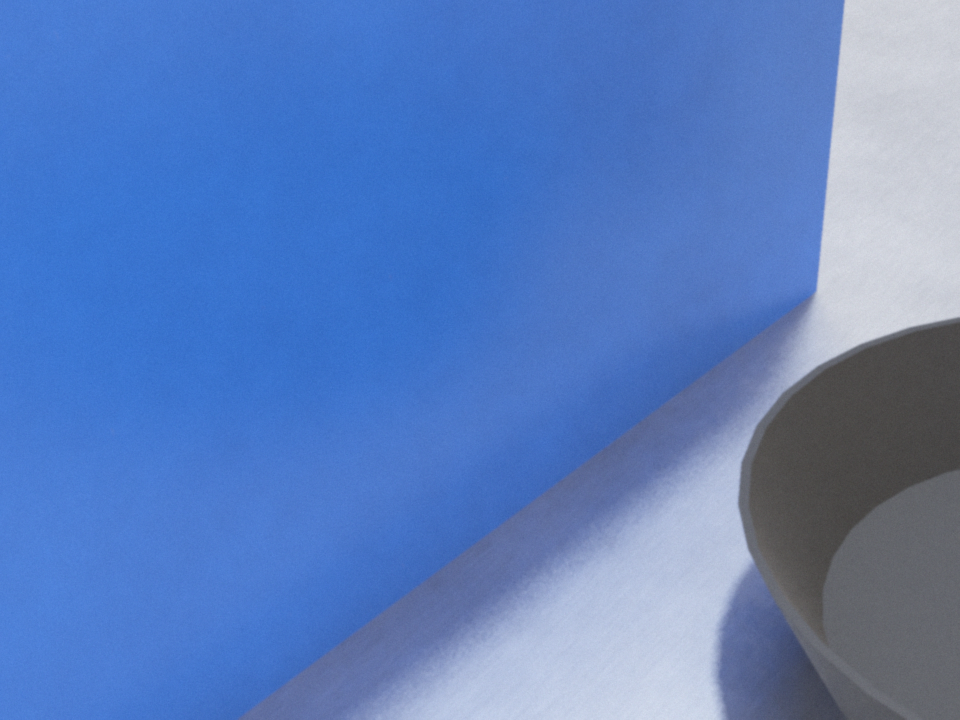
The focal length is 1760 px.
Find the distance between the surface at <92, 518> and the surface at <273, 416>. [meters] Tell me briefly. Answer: About 0.060 m, straight-line.
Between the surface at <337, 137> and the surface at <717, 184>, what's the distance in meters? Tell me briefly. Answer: approx 0.199 m
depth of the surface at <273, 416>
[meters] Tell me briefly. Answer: Roughly 0.455 m.
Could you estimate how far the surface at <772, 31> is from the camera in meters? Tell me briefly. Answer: Maybe 0.597 m.
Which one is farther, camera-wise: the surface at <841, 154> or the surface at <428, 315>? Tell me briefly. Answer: Looks like the surface at <841, 154>.
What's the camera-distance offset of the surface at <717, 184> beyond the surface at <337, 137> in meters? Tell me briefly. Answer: By about 0.161 m.
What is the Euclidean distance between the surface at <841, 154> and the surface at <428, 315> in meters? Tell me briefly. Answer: Around 0.367 m, point to point.
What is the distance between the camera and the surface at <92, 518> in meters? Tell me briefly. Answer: Maybe 0.415 m.
